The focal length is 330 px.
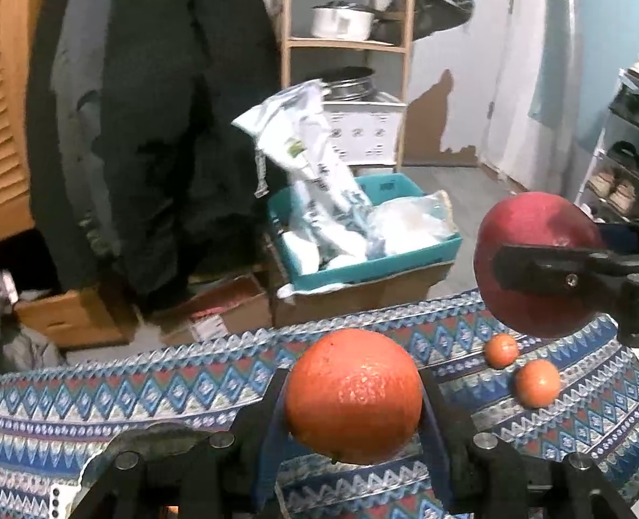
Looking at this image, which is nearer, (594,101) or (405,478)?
(405,478)

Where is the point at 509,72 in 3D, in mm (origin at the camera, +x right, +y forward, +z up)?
(1016, 1407, 1088)

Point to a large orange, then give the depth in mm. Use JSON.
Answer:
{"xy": [353, 386], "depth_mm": 86}

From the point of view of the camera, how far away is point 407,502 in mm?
252

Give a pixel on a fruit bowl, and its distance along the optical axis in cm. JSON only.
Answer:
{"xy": [138, 438], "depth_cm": 28.0}

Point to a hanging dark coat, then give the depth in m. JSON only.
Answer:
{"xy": [154, 118], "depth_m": 0.415}

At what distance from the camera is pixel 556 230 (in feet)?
0.36

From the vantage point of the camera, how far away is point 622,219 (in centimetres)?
81.6

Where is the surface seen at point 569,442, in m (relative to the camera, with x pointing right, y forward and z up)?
(0.319, 0.284, -0.230)

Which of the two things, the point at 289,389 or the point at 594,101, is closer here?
the point at 289,389

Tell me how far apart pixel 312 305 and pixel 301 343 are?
0.639 ft

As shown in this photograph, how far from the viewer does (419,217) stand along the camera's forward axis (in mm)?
627

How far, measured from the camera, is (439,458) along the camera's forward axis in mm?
70

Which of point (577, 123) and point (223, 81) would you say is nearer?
point (223, 81)

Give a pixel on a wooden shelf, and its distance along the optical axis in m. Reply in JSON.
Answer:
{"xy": [348, 45], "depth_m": 0.638}

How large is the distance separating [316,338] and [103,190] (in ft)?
1.35

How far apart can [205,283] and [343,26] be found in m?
0.72

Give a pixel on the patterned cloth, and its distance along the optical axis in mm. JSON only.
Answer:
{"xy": [84, 413], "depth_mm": 310}

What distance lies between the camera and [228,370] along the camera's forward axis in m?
0.37

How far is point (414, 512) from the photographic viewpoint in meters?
0.24

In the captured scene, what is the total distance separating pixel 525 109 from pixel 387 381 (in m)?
1.94

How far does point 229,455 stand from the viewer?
6.9 cm
